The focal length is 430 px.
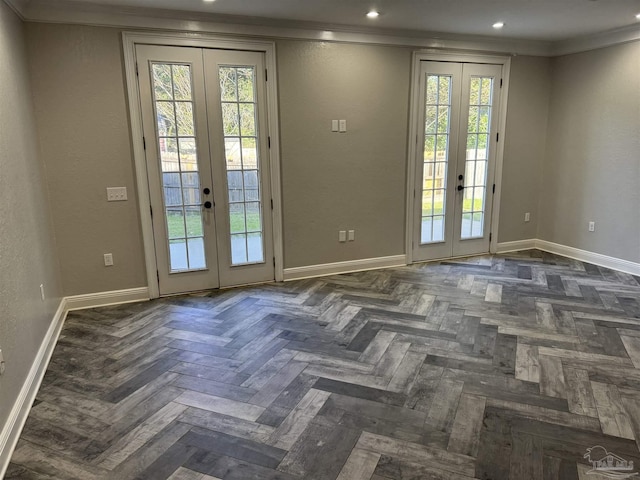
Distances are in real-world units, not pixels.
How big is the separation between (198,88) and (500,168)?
12.5 feet

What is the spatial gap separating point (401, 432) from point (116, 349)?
2217 mm

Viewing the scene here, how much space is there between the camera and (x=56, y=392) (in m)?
2.75

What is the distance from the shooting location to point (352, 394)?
2.70 metres

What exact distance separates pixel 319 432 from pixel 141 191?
113 inches

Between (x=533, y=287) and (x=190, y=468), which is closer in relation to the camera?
(x=190, y=468)

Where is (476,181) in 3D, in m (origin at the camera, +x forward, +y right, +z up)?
(5.55, 2.00, 0.75)

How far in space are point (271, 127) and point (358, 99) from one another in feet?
3.45

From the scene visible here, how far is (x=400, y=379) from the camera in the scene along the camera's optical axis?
286 cm

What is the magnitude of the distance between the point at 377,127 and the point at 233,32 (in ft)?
5.95

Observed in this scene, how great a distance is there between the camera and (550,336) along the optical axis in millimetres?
3438

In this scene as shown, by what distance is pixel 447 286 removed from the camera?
15.1ft

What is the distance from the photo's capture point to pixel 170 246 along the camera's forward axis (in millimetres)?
4332

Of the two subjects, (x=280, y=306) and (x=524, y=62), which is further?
(x=524, y=62)

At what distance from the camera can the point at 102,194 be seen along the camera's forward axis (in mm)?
4004

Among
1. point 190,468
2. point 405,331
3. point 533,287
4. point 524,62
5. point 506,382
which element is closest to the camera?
point 190,468

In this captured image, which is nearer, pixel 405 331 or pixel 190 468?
pixel 190 468

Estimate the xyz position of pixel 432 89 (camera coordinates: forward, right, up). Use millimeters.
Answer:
(5051, 1311, 1754)

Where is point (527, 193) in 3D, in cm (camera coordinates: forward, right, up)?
(589, 282, 63)

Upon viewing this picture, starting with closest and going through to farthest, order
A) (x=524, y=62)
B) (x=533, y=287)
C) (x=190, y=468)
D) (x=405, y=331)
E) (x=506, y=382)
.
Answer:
(x=190, y=468)
(x=506, y=382)
(x=405, y=331)
(x=533, y=287)
(x=524, y=62)

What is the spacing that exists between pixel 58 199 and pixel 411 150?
145 inches

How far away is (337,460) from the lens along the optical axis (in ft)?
7.07

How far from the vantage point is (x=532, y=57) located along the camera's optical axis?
5.49 metres
